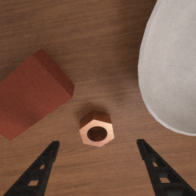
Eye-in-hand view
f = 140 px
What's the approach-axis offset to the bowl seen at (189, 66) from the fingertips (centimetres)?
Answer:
Around 3.8 centimeters.
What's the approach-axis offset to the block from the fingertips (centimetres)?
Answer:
Around 0.6 centimeters.
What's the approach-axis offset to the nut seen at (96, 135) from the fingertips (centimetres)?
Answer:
Around 3.0 centimeters.
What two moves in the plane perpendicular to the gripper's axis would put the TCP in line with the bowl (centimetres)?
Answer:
Right: 9.8 centimeters, up: 7.0 centimeters.
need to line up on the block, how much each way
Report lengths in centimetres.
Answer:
Left: 6.8 centimeters, up: 5.1 centimeters.
